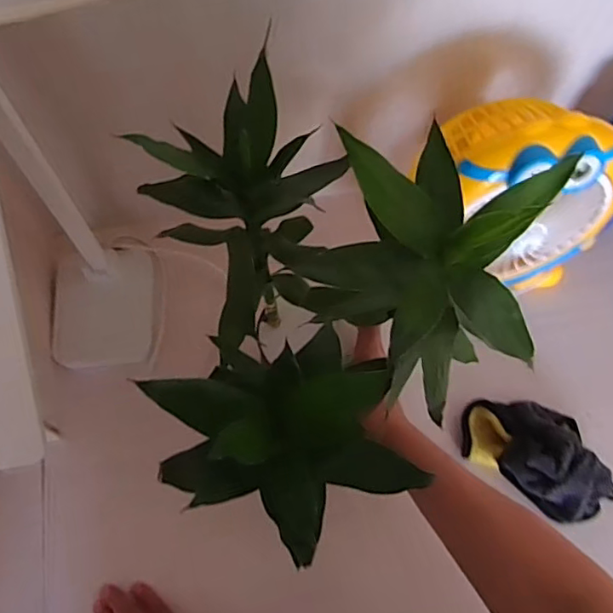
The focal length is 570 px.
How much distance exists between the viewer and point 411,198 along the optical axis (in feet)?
1.17

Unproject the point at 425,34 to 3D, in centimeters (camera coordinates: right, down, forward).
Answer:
(11.7, -27.0, 55.8)

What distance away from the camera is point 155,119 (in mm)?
557

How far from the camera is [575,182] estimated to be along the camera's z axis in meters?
0.52

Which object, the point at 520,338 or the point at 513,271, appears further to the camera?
the point at 513,271

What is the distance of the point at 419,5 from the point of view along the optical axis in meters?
0.52

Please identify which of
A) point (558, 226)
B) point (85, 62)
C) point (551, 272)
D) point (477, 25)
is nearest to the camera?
point (85, 62)

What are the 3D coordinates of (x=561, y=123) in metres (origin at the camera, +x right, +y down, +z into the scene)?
(0.221, -0.160, 0.493)

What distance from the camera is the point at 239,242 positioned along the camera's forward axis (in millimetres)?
435

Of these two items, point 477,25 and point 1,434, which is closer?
point 1,434

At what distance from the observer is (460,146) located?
1.765 ft

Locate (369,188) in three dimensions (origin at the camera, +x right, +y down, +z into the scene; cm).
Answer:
(3.8, -7.2, 34.5)

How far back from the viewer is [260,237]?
1.442 ft

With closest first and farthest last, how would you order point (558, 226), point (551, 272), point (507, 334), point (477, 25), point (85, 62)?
point (507, 334) → point (85, 62) → point (477, 25) → point (558, 226) → point (551, 272)

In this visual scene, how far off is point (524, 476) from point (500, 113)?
1.226ft

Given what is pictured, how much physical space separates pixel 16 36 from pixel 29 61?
0.082 feet

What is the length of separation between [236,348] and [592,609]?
0.981 feet

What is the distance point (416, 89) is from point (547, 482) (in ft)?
1.45

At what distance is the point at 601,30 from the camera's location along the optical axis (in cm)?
60.2

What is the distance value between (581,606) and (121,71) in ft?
1.84

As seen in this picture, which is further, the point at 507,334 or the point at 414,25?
the point at 414,25

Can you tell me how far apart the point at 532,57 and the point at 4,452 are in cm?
62.9

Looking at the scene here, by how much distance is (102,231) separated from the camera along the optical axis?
0.68 meters
